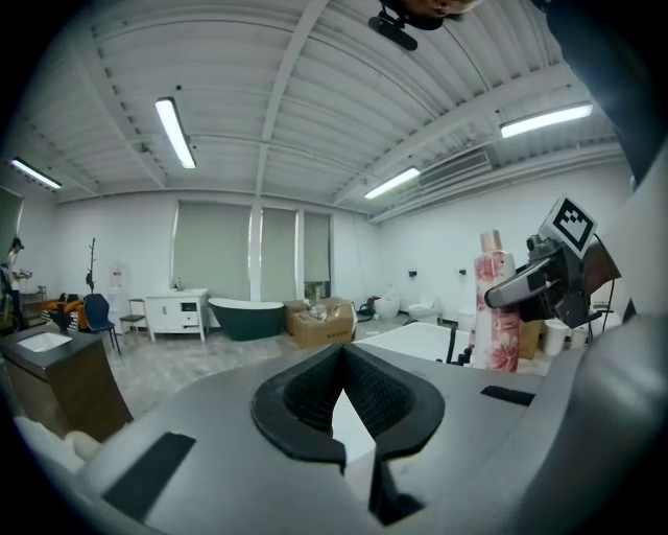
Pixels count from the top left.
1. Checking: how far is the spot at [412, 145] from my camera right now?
around 5.5 ft
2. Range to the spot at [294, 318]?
around 7.7 ft
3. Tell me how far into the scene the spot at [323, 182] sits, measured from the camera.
around 9.9 ft
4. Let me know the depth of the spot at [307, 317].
around 7.4 ft
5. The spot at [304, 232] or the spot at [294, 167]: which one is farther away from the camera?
the spot at [304, 232]
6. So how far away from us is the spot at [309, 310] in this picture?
around 8.3 ft
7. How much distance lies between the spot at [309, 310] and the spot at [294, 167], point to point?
around 8.2 ft
